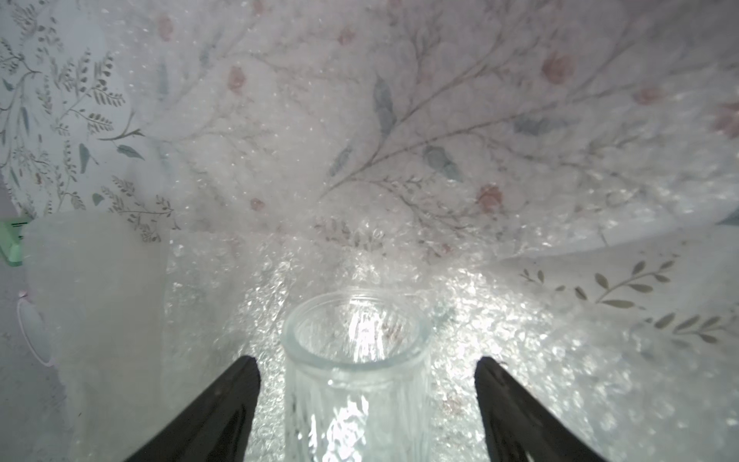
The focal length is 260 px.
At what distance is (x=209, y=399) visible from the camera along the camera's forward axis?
0.237 feet

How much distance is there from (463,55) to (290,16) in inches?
3.89

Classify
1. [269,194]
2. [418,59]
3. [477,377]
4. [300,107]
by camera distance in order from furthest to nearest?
[269,194]
[300,107]
[418,59]
[477,377]

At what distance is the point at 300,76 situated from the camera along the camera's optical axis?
14.9cm

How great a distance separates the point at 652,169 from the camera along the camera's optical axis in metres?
0.098

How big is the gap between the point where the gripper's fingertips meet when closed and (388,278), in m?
0.061

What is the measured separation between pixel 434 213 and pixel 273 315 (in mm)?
138

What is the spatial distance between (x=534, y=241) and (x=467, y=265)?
0.031 metres

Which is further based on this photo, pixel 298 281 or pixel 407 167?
pixel 298 281

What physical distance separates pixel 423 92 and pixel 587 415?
0.535 ft

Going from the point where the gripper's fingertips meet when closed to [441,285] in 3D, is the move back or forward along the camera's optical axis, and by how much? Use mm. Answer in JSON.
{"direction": "forward", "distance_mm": 43}

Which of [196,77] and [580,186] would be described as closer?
[580,186]

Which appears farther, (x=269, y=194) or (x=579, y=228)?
(x=269, y=194)

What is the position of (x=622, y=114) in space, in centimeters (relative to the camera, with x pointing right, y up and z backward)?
(9.8, 4.0, -9.8)

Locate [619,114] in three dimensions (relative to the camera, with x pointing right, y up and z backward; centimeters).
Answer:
(9.7, 4.0, -9.9)

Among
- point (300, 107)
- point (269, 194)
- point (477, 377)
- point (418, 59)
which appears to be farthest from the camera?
point (269, 194)

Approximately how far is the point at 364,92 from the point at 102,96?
0.254 metres

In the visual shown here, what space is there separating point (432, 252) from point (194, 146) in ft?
0.612

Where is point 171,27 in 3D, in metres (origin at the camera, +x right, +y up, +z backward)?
(-0.138, 0.131, -0.182)

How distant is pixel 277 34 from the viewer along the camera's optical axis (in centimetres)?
15.0

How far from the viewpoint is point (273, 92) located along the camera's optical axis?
0.158 metres

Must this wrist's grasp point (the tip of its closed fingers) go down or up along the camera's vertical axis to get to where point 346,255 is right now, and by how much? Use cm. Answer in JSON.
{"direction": "up", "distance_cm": 3.4}

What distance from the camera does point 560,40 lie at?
0.102 metres

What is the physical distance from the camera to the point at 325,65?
5.59 inches

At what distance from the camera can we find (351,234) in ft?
0.507

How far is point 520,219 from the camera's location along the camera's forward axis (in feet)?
0.388

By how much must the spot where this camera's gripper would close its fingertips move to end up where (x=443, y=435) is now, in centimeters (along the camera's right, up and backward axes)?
(4.6, -6.6, -5.9)
